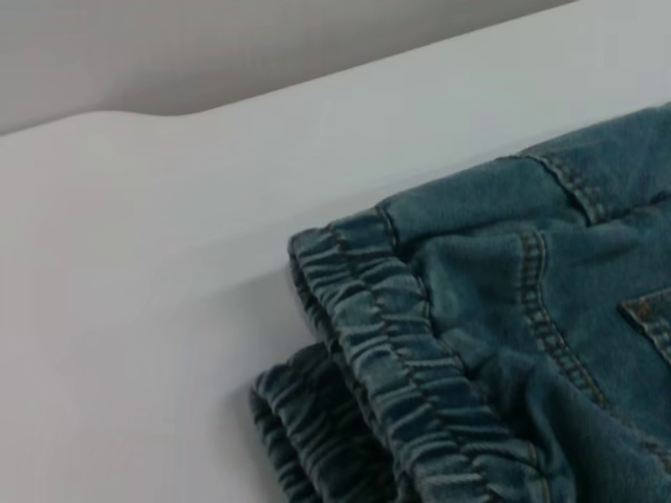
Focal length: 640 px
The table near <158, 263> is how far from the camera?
It's about 293 mm away.
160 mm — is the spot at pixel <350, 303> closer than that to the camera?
No
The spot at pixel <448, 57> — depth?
Approximately 377 mm.
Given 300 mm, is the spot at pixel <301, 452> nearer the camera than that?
Yes
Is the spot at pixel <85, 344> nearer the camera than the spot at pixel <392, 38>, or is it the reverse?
the spot at pixel <85, 344>
